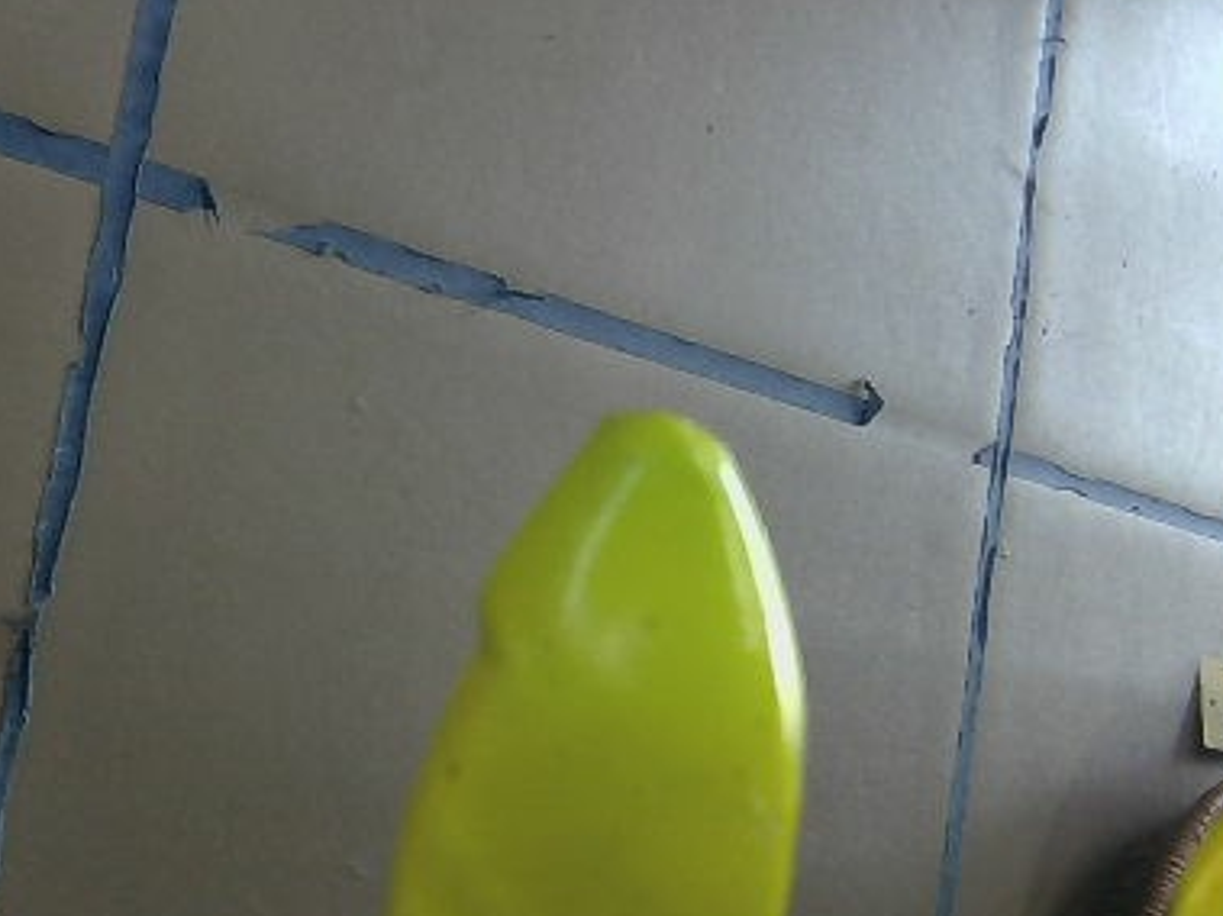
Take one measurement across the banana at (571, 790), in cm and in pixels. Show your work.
Actual span ≈ 3.0 cm
Edges: (428, 764), (796, 833)
Apparent span = √((796 − 428)² + (833 − 764)²) = 374 px
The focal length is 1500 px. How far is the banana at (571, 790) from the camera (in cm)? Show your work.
Depth = focal length × actual span ÷ apparent span = 1500 × 3.0 ÷ 374 = 12.0 cm
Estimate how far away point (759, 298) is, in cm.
50.4
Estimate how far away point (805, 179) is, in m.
0.518
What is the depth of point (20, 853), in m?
0.345
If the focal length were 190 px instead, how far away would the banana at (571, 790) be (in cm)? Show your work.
Depth = focal length × actual span ÷ apparent span = 190 × 3.0 ÷ 374 = 1.5 cm
